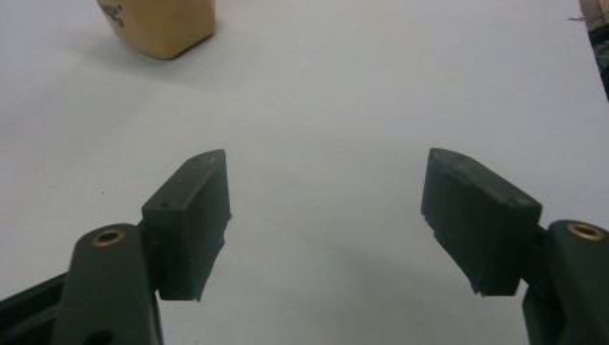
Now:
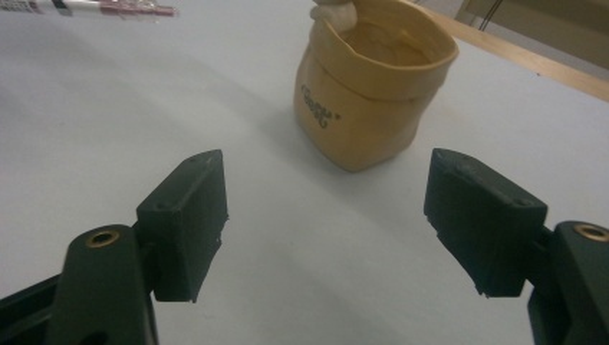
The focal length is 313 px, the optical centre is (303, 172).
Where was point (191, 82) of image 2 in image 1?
[22, 41]
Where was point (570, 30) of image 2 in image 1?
out of view
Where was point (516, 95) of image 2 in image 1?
out of view
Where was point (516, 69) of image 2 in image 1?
out of view
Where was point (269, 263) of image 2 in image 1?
[100, 140]
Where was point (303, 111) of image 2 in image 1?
[110, 22]
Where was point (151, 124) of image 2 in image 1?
out of view
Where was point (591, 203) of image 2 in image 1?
[385, 17]
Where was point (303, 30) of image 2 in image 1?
out of view
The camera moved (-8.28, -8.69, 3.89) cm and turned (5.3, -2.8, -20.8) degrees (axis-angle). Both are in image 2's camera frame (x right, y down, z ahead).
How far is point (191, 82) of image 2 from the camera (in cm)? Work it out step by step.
Match in image 1: (22, 41)
Lens distortion: small
With the camera's turn undone = (22, 41) rotated by (-5.3, 2.8, 20.8) degrees = (113, -3)
Disparity in y = -3 - 82 = -85 px
Pixels from centre = -3 - 172 = -175 px
Depth = (focal length * move down - pixels from centre * move ahead) / disparity = (313 * (-8.69) - (-175) * 3.89) / (-85) = (-2719.97 - (-680.75)) / (-85) = -2039.22 / (-85) = 24.0 cm
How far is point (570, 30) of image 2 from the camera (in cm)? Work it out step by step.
Match in image 1: out of view, so can't triangulate
Depth ≈ 117.3 cm
